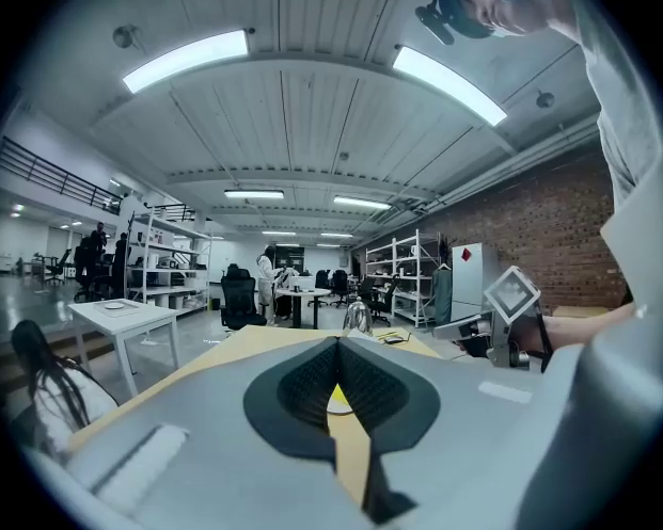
How much further from the camera does the spot at pixel (342, 182) appear to be than the corn cob at (337, 398)? I need it in feet.
Answer:
7.6 feet.
Compare the spot at pixel (427, 178) with the spot at pixel (200, 258): which one is closer to the camera?
Answer:
The spot at pixel (427, 178).
Estimate the distance between the camera and the spot at pixel (452, 151). I need it in feet.
Answer:
5.7 feet.
Tell me how far into the scene the spot at pixel (437, 160) sits, measured from the camera. I need it in feet.
Answer:
6.6 feet.
